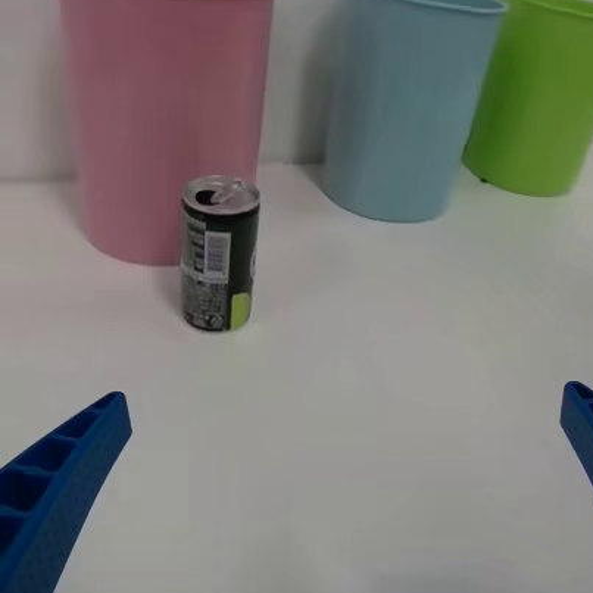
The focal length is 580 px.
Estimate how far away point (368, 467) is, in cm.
33.8
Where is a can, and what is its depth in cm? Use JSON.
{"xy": [219, 224], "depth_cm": 37.6}
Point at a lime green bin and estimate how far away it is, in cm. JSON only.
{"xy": [551, 77], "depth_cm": 66.3}
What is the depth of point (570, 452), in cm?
36.7
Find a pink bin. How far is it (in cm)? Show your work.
Pixel: (161, 72)
Edges: (71, 101), (260, 120)
Span in pixels = √((260 − 71)² + (120 − 101)²) = 190 px
True span ≈ 14.2 cm
Distance from the camera = focal length × true span / span in pixels = 580 × 14.2 / 190 = 43.3 cm
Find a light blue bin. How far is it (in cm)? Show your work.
Pixel: (411, 77)
Edges: (334, 89), (472, 112)
Span in pixels = √((472 − 334)² + (112 − 89)²) = 140 px
True span ≈ 14.1 cm
Distance from the camera = focal length × true span / span in pixels = 580 × 14.1 / 140 = 58.4 cm
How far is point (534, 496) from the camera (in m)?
0.335
